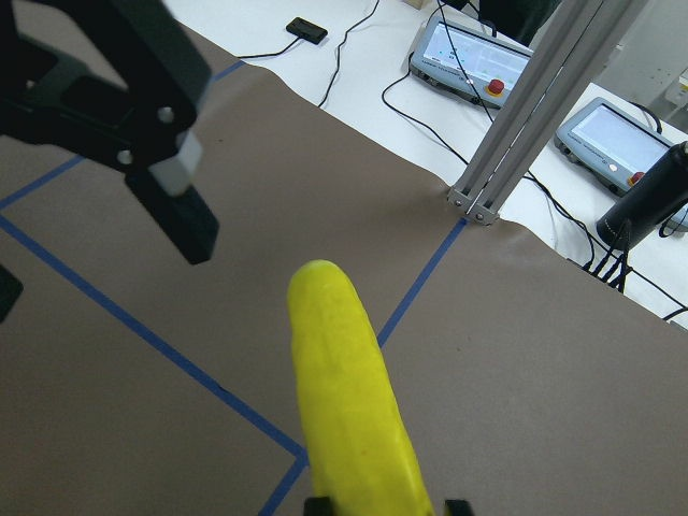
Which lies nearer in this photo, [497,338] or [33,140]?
[33,140]

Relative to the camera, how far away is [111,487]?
15.22 inches

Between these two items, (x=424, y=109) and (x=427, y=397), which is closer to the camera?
(x=427, y=397)

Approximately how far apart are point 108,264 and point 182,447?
0.199 metres

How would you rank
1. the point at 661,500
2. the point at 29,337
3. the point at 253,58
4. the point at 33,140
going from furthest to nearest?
the point at 253,58 > the point at 661,500 > the point at 29,337 > the point at 33,140

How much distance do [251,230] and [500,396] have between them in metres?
0.320

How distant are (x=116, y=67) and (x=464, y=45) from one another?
1.012 m

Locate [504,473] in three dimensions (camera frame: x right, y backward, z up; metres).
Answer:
(0.150, -0.463, -0.203)

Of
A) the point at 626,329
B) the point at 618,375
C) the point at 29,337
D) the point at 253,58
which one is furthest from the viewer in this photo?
the point at 253,58

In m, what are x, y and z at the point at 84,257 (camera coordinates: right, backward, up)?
(-0.260, -0.495, -0.001)

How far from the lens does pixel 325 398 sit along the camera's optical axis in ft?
0.613

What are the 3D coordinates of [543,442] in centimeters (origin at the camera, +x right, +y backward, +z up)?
(19.6, -48.9, -18.4)

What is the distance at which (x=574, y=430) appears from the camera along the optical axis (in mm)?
504

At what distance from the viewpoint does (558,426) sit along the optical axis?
19.79 inches

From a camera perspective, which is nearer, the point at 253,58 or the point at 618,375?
the point at 618,375

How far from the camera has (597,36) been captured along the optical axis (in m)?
0.439

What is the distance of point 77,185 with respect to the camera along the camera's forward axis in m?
0.543

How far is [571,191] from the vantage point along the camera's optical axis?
89.2 cm

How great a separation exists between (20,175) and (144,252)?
16.6cm

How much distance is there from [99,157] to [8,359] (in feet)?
0.976

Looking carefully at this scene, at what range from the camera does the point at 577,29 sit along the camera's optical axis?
0.443 meters

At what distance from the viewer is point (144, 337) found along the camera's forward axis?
1.515 feet

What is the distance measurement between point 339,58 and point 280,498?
2.707 feet
